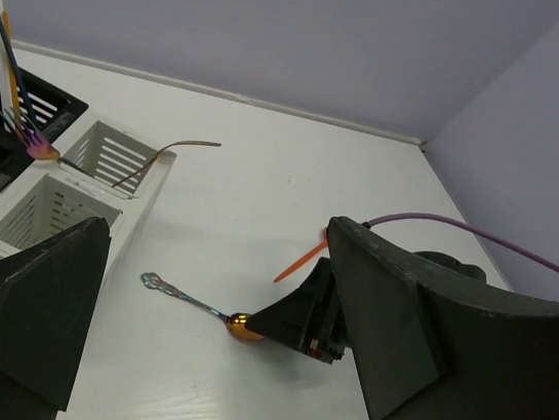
### Tell me the gap between the fingertips and the spoon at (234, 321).
351 mm

